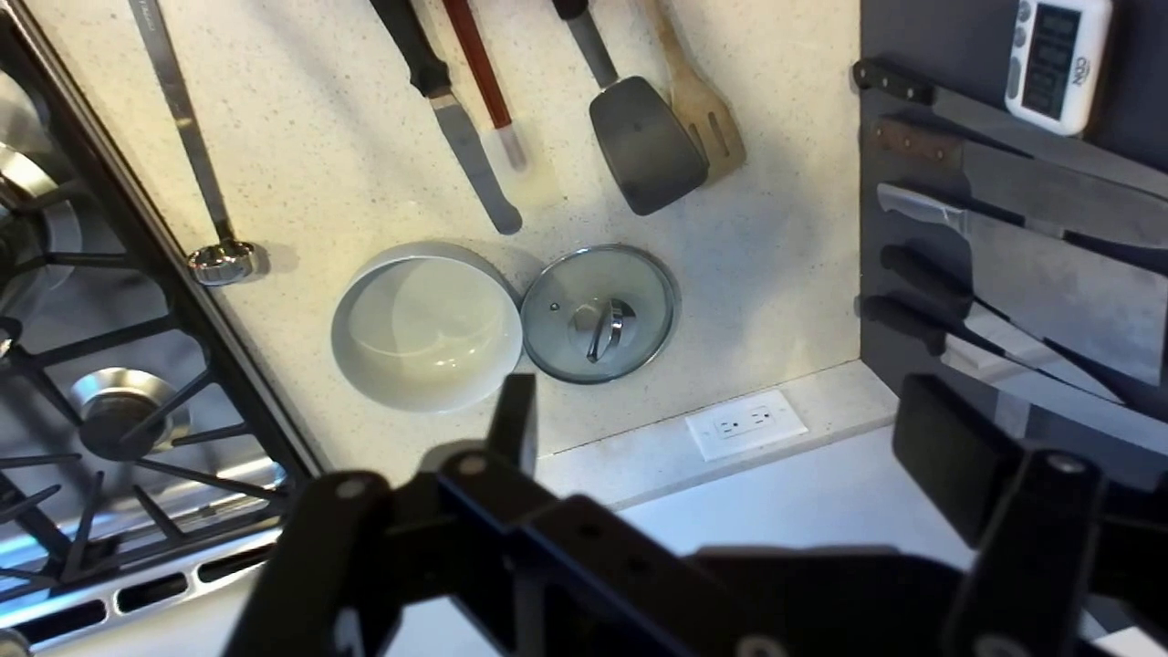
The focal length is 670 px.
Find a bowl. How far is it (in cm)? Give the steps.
Position in the image: (427, 329)
Endpoints: (331, 327), (521, 327)
Size in pixels = 521 - 331 = 190 px
True size: about 17.9 cm
Depth = focal length * true size / size in pixels = 670 * 17.9 / 190 = 63.1 cm
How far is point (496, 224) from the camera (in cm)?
63.9
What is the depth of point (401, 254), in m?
0.61
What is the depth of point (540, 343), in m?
0.73
